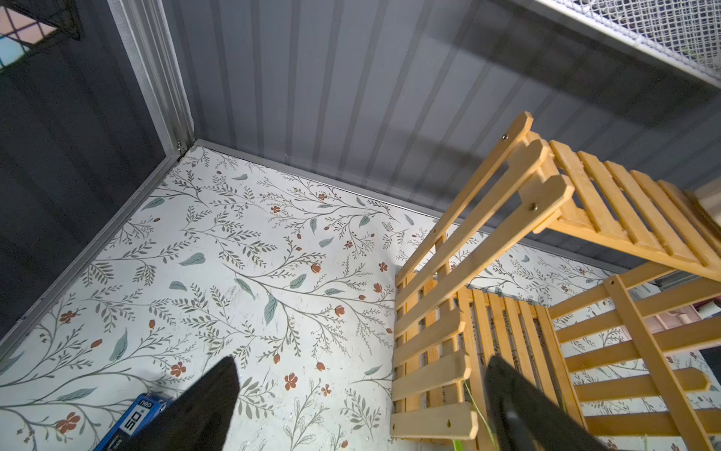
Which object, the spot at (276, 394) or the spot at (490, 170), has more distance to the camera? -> The spot at (276, 394) is further.
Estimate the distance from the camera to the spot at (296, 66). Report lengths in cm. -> 39.9 centimetres, roughly.
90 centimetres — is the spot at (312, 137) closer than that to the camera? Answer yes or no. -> Yes
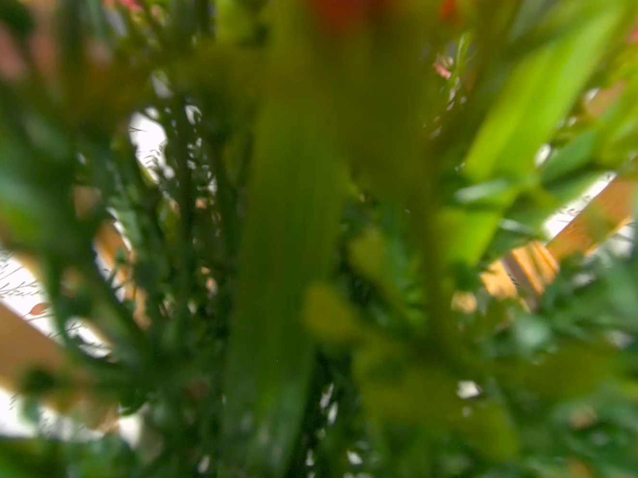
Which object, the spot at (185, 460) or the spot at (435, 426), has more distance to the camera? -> The spot at (185, 460) is further.
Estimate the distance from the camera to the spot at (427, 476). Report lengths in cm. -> 6.2 centimetres, roughly.
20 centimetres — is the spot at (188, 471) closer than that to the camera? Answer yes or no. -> Yes
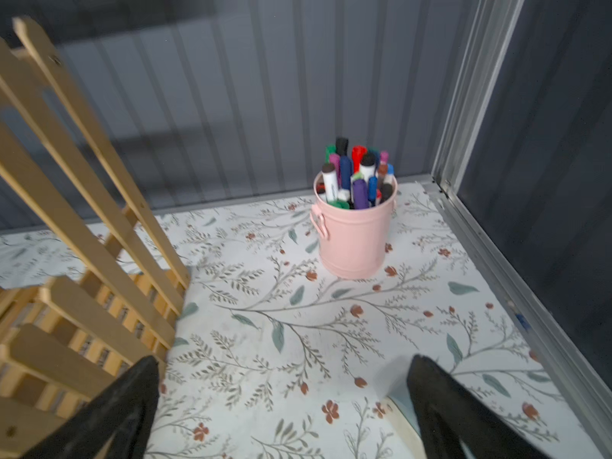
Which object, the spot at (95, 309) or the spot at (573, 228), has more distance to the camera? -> The spot at (573, 228) is further.
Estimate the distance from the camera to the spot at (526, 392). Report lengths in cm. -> 25.9 centimetres, roughly.
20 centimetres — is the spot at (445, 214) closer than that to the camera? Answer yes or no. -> No
